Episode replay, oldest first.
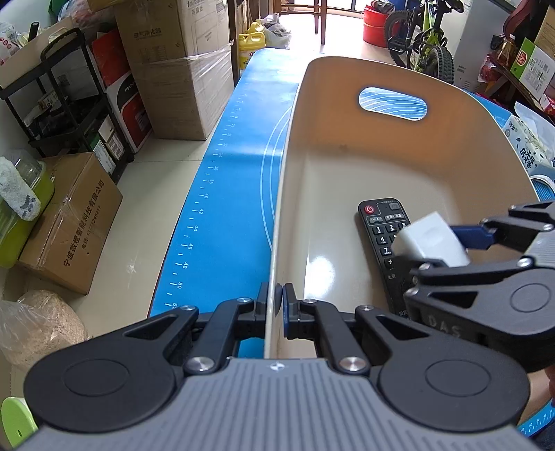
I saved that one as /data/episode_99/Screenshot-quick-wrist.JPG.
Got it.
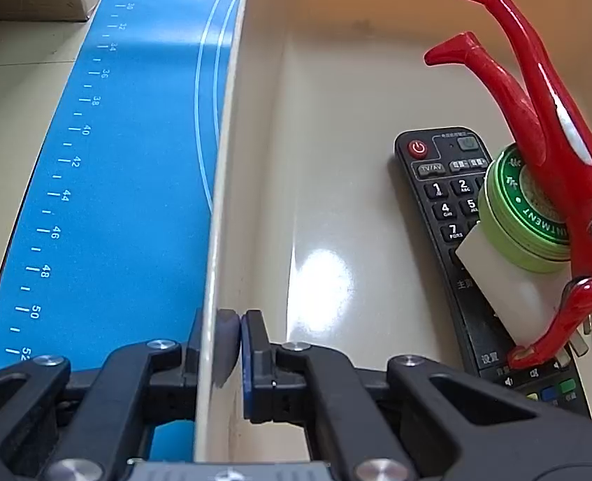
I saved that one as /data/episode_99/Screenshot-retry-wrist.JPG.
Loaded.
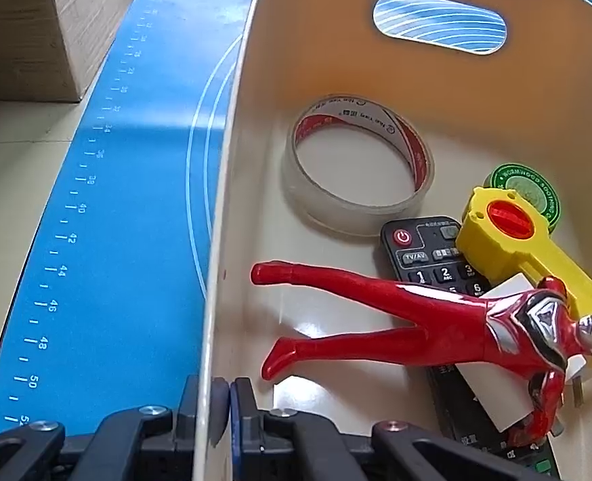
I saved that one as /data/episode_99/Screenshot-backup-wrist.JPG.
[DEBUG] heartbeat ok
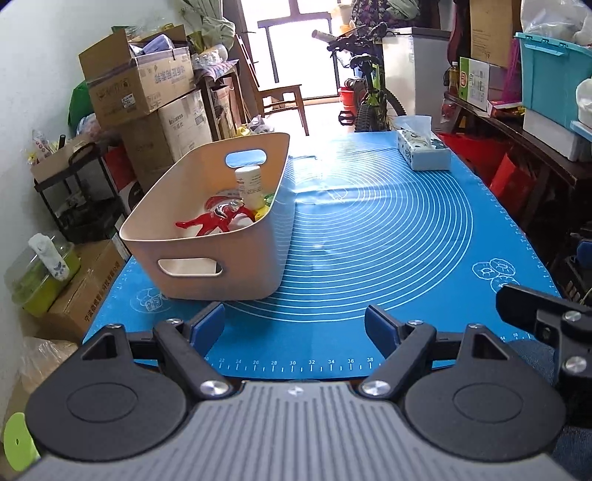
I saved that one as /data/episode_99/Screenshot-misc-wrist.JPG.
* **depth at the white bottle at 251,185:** 38 centimetres
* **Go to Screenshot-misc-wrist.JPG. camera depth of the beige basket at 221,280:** 30 centimetres
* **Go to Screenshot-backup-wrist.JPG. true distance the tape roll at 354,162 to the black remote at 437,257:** 8 centimetres
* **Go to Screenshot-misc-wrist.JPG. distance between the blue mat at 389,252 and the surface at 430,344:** 29 centimetres
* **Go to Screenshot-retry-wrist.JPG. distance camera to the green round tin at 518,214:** 17 centimetres
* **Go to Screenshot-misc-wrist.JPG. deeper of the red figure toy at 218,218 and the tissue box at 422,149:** the tissue box
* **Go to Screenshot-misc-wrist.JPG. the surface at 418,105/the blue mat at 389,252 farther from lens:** the surface at 418,105
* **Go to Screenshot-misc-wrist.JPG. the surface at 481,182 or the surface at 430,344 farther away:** the surface at 481,182
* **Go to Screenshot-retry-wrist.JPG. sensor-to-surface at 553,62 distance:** 28 centimetres
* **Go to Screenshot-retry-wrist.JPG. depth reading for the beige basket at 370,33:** 28 centimetres
